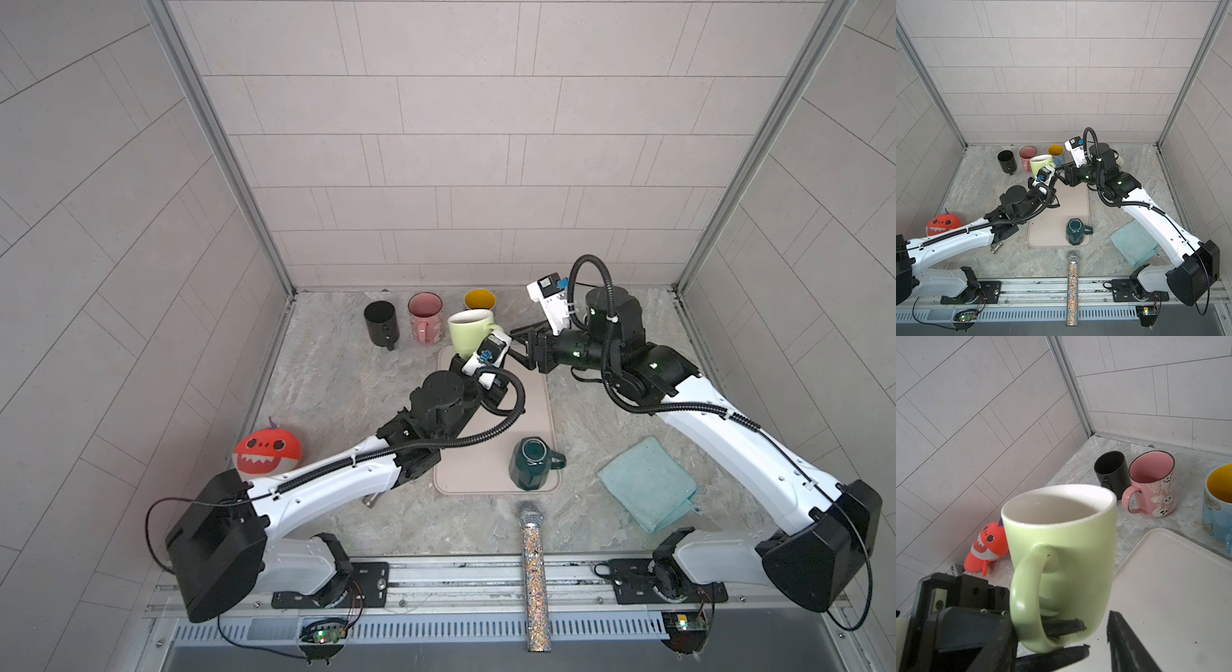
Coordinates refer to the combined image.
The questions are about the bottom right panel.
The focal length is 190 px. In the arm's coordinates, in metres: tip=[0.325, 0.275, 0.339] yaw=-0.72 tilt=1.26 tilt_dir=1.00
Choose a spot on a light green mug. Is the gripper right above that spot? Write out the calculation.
Light green mug: at (1058, 530)
Where the gripper would land: (1060, 624)
Gap right in the picture ≈ 0.011 m
Gap up in the picture ≈ 0.033 m
Picture right, in the arm's axes = (cos(yaw), sin(yaw)) = (cos(-0.72), sin(-0.72)) = (0.752, -0.659)
Picture up, in the arm's axes = (-sin(yaw), cos(yaw)) = (0.659, 0.752)
Move = gap right × picture right + gap up × picture up = 0.011 × (0.752, -0.659) + 0.033 × (0.659, 0.752) = (0.030, 0.018) m
Target = tip + move = (0.325, 0.275) + (0.030, 0.018) = (0.355, 0.293) m
Distance to move = √(0.030² + 0.018²) = 0.035 m
Lined up (within 0.02 m)? 0.035 ≥ 0.02, so no
